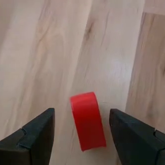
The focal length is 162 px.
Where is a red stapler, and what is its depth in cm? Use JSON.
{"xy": [87, 121], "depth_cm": 10.3}
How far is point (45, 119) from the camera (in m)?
0.09
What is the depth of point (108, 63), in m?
0.13
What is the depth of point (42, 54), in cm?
13.7
